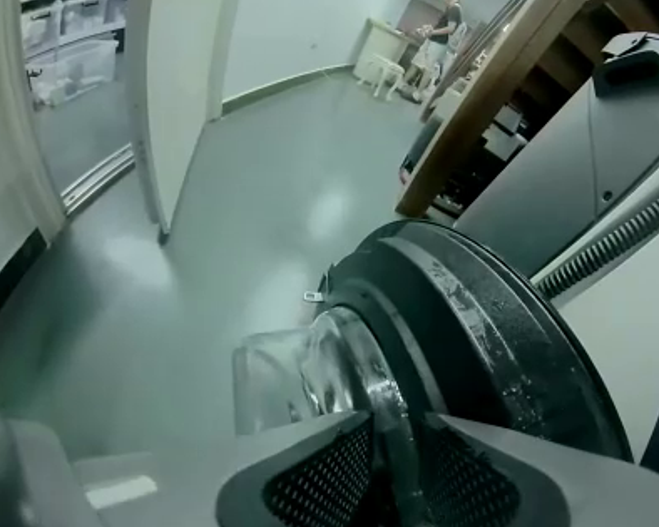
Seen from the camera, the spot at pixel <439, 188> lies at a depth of 112.6 cm.
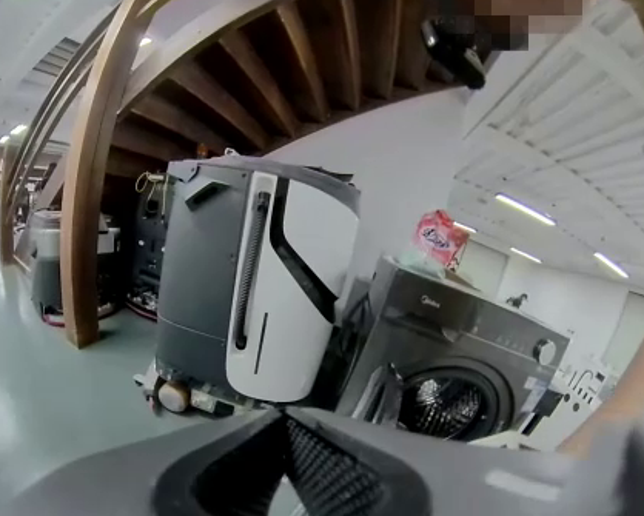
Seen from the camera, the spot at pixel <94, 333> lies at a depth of 87.1 cm.
